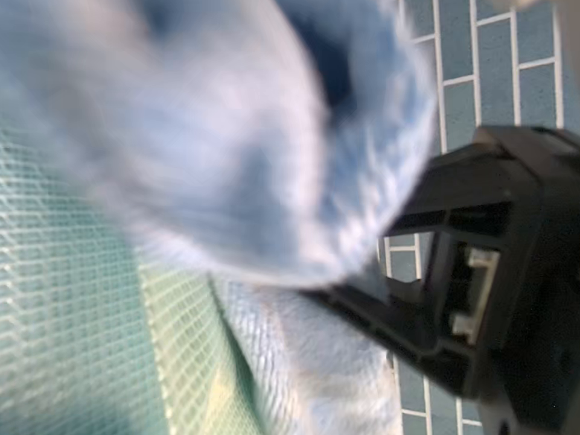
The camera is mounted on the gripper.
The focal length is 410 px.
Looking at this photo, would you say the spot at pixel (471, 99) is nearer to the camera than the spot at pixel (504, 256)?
no

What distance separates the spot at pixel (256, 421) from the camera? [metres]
0.140

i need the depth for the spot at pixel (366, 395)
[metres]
0.166

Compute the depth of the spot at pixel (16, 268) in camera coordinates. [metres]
0.062

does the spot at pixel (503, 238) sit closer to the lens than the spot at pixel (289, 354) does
yes

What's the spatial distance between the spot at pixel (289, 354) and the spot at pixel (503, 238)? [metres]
0.071

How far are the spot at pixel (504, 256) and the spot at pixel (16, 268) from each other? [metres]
0.115

